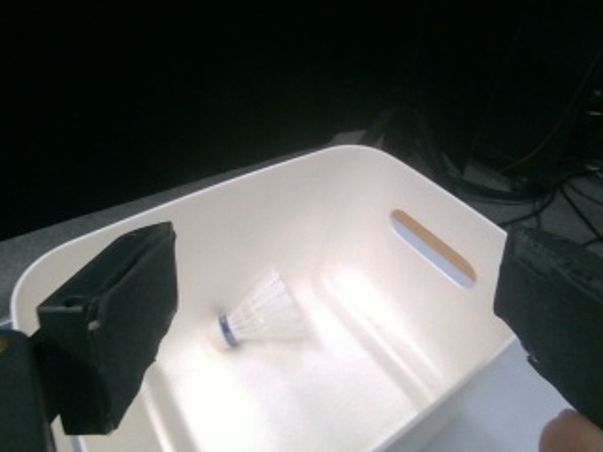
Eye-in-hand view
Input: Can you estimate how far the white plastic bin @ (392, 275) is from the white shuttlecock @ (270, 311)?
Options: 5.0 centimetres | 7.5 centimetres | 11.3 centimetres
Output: 11.3 centimetres
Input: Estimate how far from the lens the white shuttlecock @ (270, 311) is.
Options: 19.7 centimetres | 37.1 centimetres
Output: 37.1 centimetres
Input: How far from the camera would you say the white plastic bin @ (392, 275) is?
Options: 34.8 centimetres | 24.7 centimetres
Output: 34.8 centimetres
